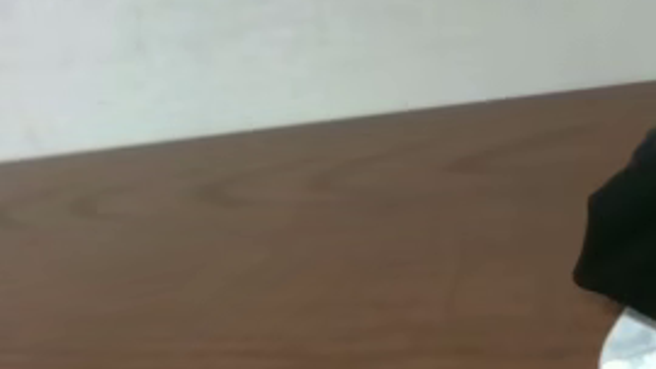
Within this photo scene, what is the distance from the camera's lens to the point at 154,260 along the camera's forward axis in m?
0.540

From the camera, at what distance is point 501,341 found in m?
0.362

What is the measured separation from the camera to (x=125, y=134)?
0.750 metres

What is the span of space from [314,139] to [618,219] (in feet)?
1.187

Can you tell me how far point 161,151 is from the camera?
2.342 ft

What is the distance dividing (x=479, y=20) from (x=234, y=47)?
0.204 m

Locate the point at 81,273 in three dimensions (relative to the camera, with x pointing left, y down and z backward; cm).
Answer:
(15.7, 5.9, -55.3)

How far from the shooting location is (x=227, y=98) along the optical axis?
0.697 m

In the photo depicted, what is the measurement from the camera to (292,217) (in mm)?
536

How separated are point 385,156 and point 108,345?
22.9 cm

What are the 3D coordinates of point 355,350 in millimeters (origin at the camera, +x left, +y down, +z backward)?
(-15, 83, -392)

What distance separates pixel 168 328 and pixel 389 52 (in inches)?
11.18

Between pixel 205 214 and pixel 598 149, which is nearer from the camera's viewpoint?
pixel 598 149

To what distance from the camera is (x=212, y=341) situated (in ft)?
1.435

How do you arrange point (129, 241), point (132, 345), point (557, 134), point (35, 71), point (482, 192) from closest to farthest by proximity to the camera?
point (132, 345) → point (482, 192) → point (557, 134) → point (129, 241) → point (35, 71)

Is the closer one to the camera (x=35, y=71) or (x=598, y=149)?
(x=598, y=149)

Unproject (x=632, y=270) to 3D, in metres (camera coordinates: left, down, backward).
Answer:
(-0.123, 0.035, -0.303)

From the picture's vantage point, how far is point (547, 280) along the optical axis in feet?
1.290

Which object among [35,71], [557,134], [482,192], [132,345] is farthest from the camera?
[35,71]

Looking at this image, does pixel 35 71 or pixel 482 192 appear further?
pixel 35 71

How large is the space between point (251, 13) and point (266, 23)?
0.043ft

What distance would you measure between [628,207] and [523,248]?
122 mm

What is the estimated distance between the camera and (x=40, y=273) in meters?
0.570
